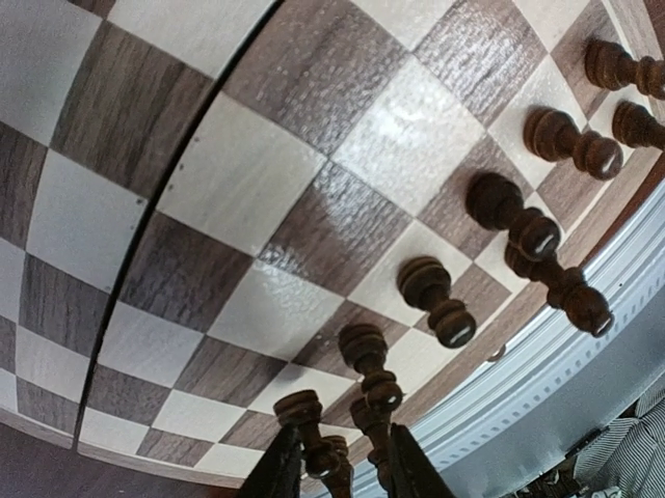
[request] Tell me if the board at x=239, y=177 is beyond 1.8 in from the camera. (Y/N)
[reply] Y
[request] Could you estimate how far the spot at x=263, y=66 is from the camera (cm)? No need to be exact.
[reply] 6 cm
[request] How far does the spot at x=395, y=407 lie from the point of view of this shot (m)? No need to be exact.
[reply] 0.09 m
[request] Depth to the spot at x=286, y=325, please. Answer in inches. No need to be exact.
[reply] 4 in
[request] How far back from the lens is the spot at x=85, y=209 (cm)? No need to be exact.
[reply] 7 cm
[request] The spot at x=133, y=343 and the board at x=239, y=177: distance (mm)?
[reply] 62 mm
